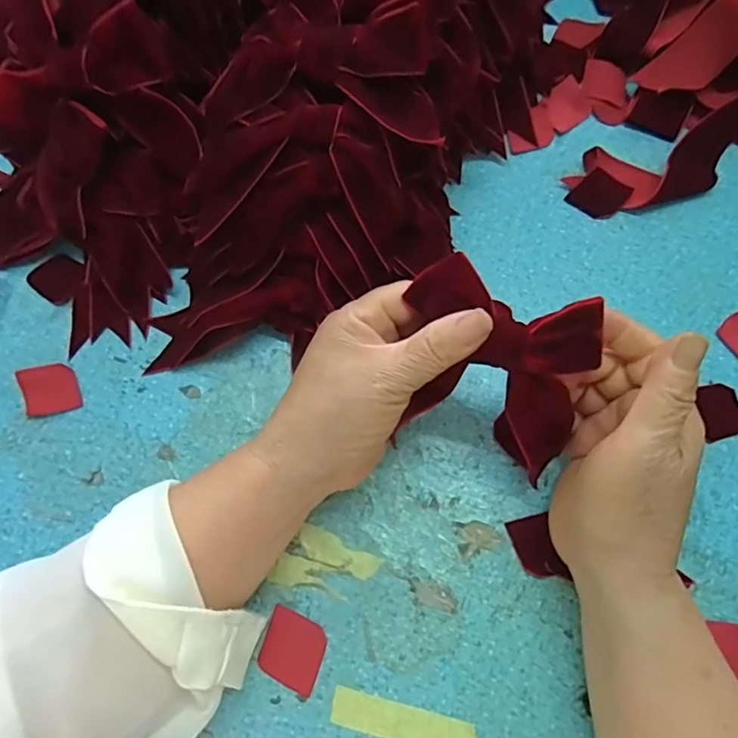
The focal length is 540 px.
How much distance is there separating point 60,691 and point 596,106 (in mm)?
481

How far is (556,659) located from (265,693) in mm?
158

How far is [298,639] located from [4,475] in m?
0.202

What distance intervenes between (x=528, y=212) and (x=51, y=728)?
39.2 centimetres

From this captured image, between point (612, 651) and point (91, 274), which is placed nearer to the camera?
point (612, 651)

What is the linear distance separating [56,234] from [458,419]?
11.38 inches

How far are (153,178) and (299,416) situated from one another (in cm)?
19.4

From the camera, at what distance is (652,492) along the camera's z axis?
232 millimetres

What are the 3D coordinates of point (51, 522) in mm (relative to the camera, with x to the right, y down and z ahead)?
(-188, 91, 318)

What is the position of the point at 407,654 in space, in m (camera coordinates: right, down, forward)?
(0.021, 0.156, 0.295)

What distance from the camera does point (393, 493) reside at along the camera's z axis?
1.054ft

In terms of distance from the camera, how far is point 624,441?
240 millimetres

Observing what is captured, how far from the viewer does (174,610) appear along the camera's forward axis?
24.2 cm

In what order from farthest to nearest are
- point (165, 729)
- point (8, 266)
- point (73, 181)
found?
point (8, 266) → point (73, 181) → point (165, 729)

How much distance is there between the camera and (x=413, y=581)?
12.03 inches

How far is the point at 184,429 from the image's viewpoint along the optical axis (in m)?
0.336

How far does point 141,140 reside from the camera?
1.087 ft

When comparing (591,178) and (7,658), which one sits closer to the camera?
(7,658)

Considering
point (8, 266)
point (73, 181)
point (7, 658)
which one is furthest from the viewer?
point (8, 266)

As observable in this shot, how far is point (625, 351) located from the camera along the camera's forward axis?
0.276 m

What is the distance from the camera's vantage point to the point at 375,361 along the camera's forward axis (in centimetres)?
25.9

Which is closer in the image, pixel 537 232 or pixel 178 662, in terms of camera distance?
pixel 178 662

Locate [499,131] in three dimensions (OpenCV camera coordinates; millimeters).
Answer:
(92, -168, 381)
